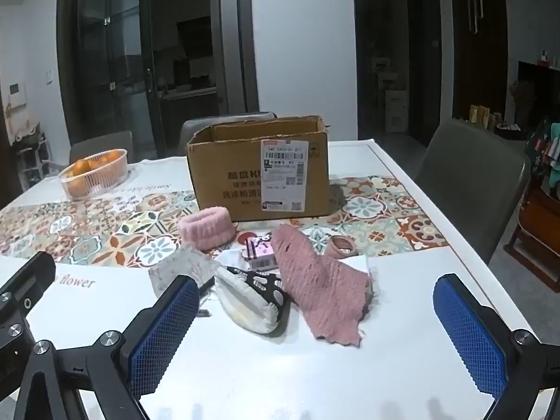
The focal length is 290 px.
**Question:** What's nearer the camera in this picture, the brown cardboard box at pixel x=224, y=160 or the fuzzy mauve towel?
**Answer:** That's the fuzzy mauve towel.

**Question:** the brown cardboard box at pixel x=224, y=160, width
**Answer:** Around 226mm across.

